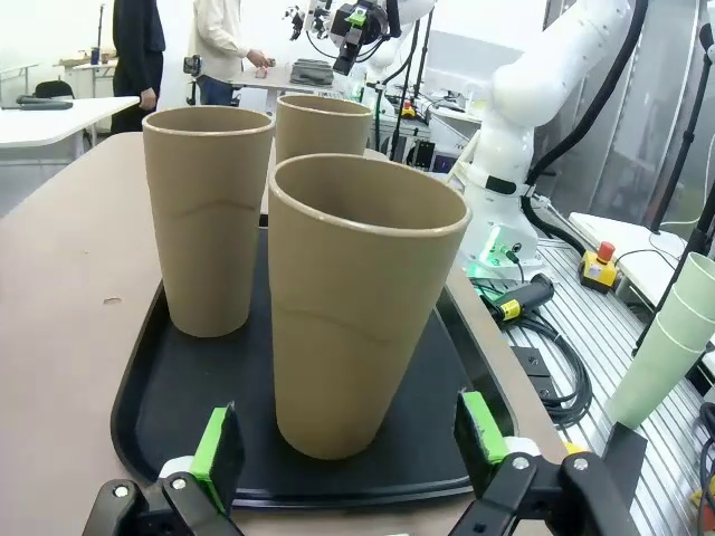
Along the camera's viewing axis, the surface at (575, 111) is 300 centimeters out.
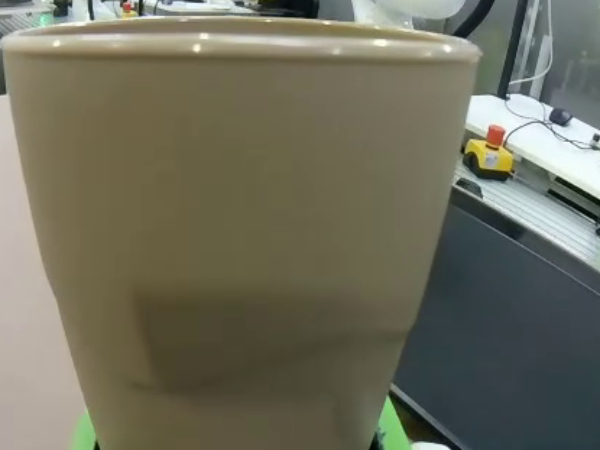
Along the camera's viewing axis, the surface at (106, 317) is 7 centimeters out.
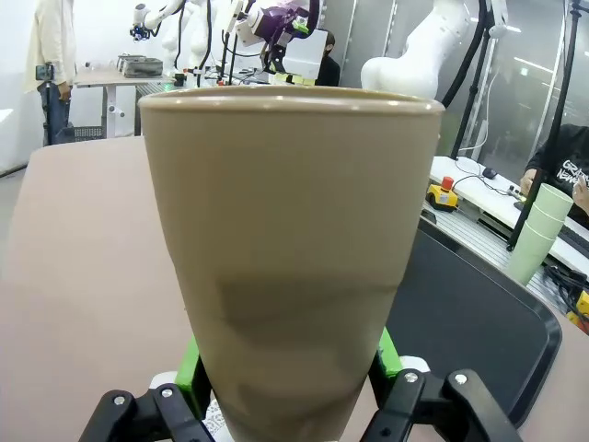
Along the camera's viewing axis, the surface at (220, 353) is 8 centimeters out.
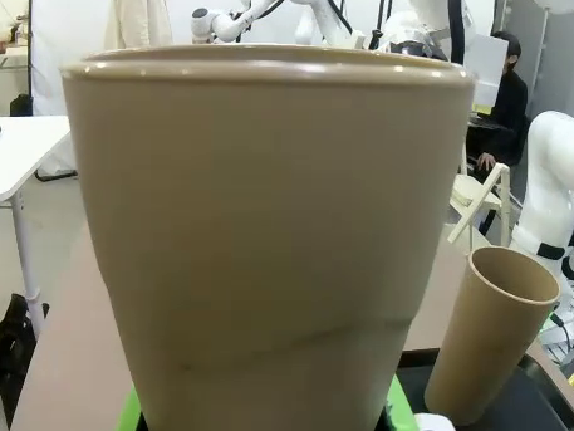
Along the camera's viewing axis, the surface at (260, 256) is 6 centimeters out.
